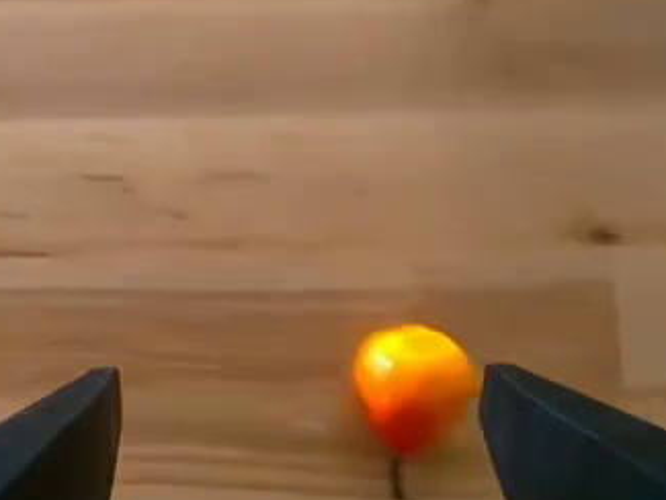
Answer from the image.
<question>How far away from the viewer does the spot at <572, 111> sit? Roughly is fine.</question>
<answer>The z-distance from the camera to the spot at <572, 111> is 9 inches.</answer>
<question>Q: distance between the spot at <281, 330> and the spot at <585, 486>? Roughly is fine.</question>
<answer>The 3D distance between the spot at <281, 330> and the spot at <585, 486> comes to 5 inches.</answer>
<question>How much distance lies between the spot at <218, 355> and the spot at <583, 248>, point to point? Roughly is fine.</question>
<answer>The 3D distance between the spot at <218, 355> and the spot at <583, 248> comes to 5 inches.</answer>
